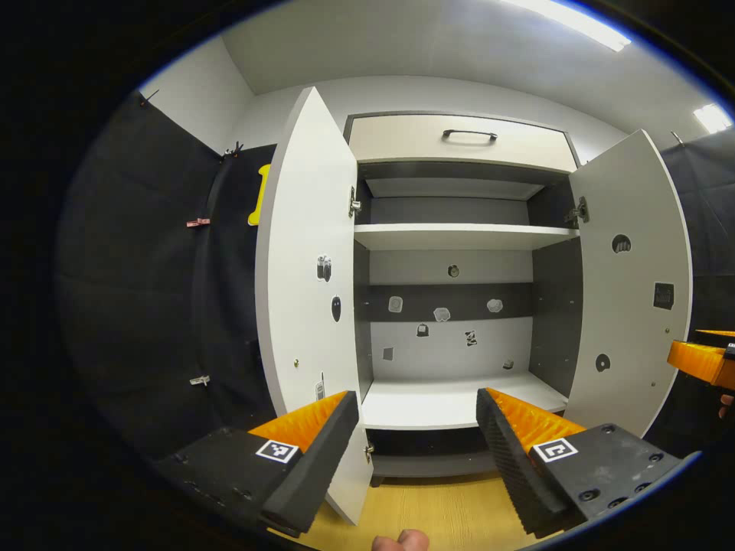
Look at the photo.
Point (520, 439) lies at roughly 65 mm from the camera.
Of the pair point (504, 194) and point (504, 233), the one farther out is point (504, 194).
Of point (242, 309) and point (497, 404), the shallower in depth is point (497, 404).
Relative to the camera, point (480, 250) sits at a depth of 681 mm.
